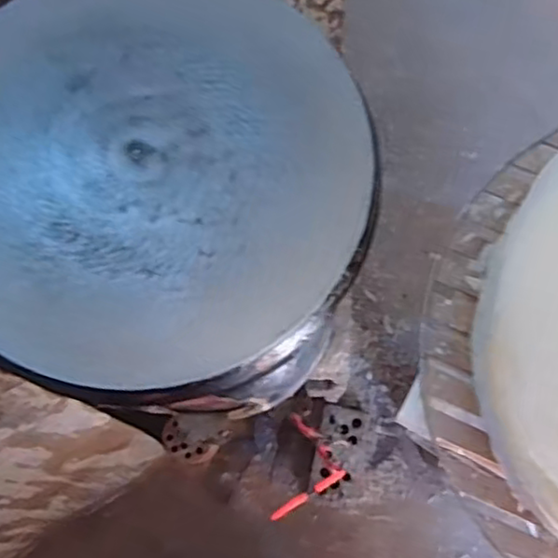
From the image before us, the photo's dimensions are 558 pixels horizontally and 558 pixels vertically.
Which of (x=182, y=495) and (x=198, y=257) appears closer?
(x=198, y=257)

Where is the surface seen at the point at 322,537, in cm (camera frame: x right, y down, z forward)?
(8.9, 52.8, 134.1)

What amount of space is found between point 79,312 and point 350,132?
26.9cm

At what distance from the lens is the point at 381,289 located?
148.1 centimetres

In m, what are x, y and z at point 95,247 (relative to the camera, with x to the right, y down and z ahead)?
(-0.147, -0.023, 0.573)

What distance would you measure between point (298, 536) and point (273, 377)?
88.9cm

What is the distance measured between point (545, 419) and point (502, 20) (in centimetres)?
146.0

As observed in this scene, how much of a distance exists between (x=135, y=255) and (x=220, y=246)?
69mm

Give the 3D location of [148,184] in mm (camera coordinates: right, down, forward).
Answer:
(-106, -76, 586)

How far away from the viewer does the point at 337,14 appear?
1.066 meters

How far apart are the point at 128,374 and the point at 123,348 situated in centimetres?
2.1

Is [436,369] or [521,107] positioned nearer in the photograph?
[436,369]

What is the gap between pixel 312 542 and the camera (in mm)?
1338

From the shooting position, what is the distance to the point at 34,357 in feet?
1.851

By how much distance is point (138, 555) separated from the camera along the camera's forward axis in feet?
4.393

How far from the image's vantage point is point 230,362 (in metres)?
0.548

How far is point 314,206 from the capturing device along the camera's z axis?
0.574 meters

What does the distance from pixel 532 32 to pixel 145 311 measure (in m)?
1.443

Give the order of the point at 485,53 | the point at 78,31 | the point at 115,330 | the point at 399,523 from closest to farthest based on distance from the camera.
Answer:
the point at 115,330 → the point at 78,31 → the point at 399,523 → the point at 485,53

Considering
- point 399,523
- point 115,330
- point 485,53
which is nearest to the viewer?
point 115,330

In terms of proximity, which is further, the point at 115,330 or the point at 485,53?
the point at 485,53

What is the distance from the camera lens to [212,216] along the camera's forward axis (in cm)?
57.6

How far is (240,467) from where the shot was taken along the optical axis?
53.80 inches
